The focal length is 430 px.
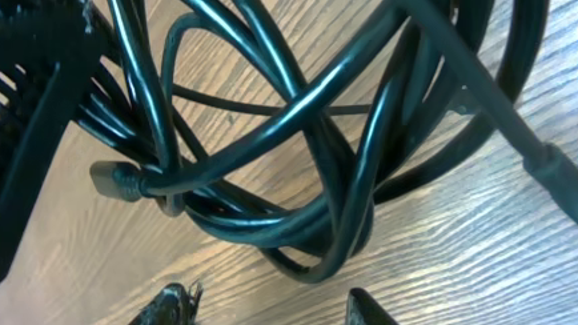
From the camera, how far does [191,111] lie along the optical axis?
0.37 m

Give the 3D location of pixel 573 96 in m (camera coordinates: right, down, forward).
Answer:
(0.128, -0.030, 0.198)

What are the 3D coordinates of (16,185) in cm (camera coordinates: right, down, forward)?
(-7.3, 0.6, 11.3)

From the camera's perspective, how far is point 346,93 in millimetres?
273

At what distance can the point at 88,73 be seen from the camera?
0.12 m

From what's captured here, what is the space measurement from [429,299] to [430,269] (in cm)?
1.7

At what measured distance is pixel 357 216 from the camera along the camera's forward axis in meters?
0.10

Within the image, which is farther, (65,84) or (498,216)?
(498,216)

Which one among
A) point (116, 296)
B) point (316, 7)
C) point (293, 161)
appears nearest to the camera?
point (316, 7)

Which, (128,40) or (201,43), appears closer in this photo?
(128,40)

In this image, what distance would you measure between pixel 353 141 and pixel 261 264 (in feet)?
0.41

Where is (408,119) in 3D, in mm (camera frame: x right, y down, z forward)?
(25, -9, 91)

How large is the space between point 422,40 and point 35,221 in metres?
0.70

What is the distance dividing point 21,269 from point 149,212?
0.41 m

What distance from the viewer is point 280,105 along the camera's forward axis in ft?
1.02

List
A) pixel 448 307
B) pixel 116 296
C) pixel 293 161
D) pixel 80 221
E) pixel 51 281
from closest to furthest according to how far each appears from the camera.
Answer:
1. pixel 448 307
2. pixel 293 161
3. pixel 116 296
4. pixel 80 221
5. pixel 51 281

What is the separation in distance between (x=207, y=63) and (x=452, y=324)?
0.26 m

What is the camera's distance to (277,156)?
31.5cm

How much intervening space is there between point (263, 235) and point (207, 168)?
28 mm

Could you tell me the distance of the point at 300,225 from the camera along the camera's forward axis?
10.9cm

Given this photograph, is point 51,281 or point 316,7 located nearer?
point 316,7

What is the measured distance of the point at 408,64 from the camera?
0.09 metres

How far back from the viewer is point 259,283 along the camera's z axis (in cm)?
33.6
